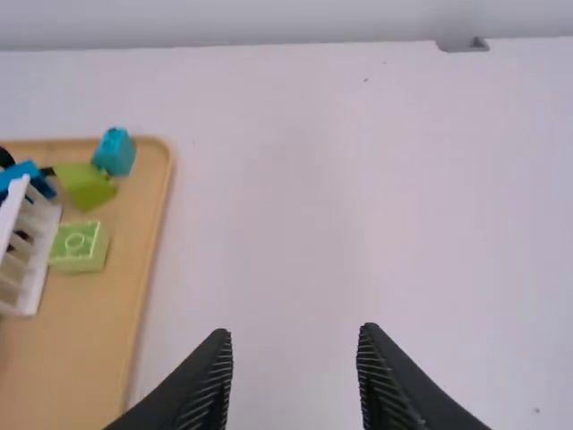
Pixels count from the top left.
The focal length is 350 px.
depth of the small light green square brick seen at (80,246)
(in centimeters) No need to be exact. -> 25
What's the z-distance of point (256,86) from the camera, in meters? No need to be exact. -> 0.40
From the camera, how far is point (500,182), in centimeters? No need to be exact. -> 32
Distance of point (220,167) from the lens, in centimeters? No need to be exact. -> 33
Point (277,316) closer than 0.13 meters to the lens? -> No.
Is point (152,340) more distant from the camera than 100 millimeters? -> Yes.
